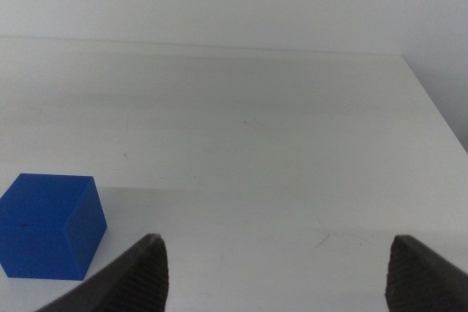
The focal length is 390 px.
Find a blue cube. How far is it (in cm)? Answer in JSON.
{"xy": [44, 225], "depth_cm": 24.0}
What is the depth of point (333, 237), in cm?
30.8
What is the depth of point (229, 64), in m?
0.569
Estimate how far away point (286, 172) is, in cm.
37.3
